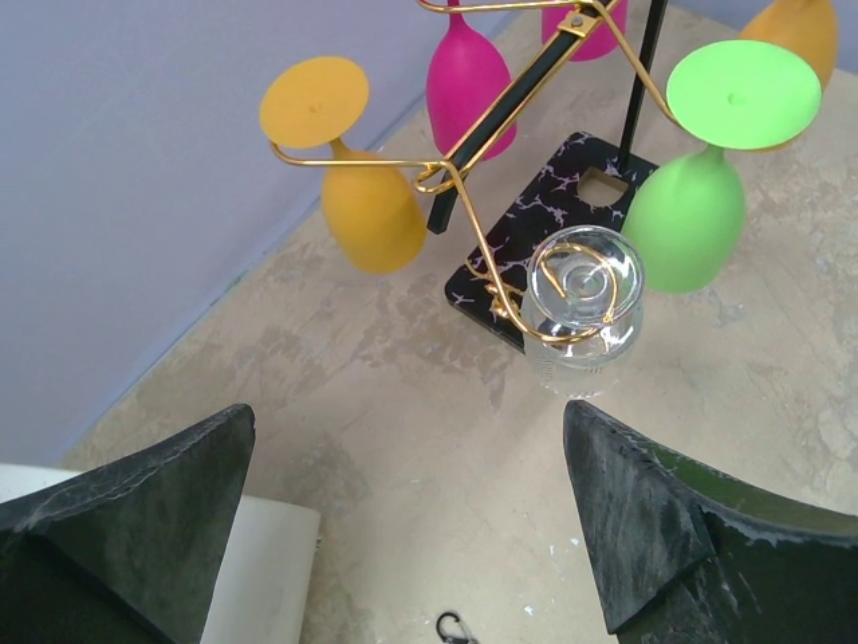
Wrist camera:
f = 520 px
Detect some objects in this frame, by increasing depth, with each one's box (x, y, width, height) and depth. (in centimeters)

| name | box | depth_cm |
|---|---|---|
| clear wine glass | [522, 225, 122, 173] | 25.9 |
| green wine glass | [622, 40, 200, 252] | 34.7 |
| pink wine glass | [426, 13, 90, 147] | 42.6 |

